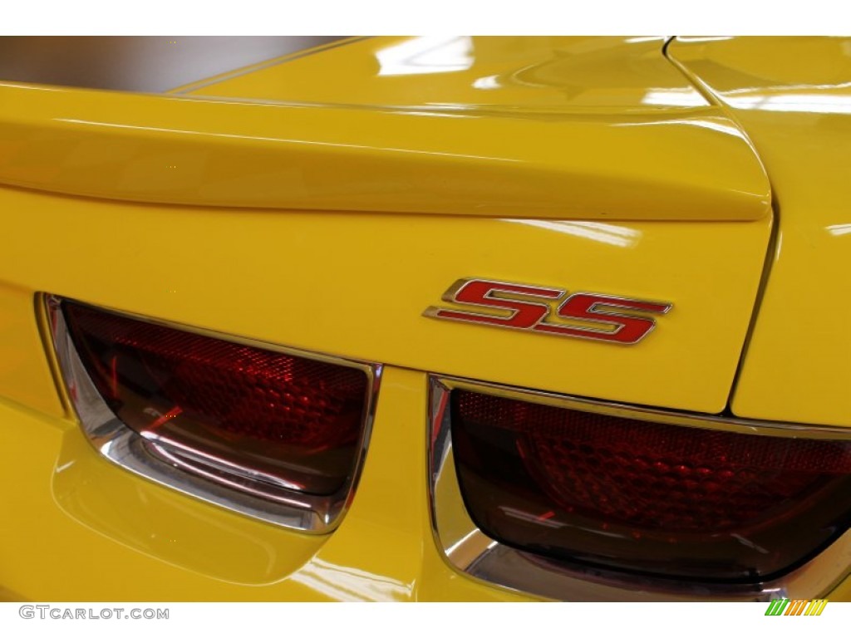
Seen from the camera, the red ss badge lies at a depth of 63.5 cm.
Seen from the camera, pixel (701, 244) lies at a depth of 61.6 cm.
Seen from the camera, the red taillight lens near (225, 403) lies at a depth of 77.8 cm.
Seen from the camera, the taillight chrome trim near (169, 464) lies at a depth of 80.0 cm.
Seen from the camera, pixel (290, 253) lies at a depth of 67.2 cm.
Seen from the camera, pixel (606, 146) lies at a depth of 63.6 cm.
